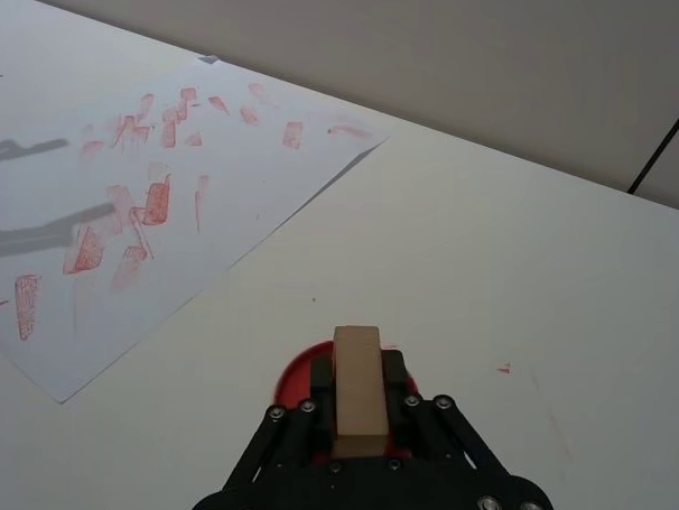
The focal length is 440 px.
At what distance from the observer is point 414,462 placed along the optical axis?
4.37 inches

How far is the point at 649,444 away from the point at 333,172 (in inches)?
9.91

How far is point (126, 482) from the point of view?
0.174 meters

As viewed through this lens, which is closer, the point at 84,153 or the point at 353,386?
the point at 353,386

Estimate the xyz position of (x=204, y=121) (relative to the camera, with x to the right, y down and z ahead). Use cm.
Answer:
(-11.1, -11.0, 36.3)

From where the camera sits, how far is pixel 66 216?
0.272 m

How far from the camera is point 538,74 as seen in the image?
334 millimetres

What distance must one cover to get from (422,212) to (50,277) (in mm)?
235

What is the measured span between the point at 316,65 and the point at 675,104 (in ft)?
0.949

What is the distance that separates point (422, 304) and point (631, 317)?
131 millimetres

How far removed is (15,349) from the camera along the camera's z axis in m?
0.209

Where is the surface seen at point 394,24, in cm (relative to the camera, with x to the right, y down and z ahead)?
(4.5, -18.8, 35.6)

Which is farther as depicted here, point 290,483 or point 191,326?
point 191,326

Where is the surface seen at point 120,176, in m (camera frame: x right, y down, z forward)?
(-0.151, -0.054, 0.303)

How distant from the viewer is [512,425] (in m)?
0.207

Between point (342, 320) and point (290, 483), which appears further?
point (342, 320)

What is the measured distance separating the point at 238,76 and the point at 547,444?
0.388 metres

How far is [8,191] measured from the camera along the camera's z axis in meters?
0.281

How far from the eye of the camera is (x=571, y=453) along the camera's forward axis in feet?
0.655

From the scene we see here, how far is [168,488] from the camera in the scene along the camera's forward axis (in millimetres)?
174

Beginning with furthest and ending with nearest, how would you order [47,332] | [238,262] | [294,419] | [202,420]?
1. [238,262]
2. [47,332]
3. [202,420]
4. [294,419]

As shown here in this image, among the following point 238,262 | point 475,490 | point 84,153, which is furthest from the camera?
point 84,153

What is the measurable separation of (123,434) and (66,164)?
0.683 feet
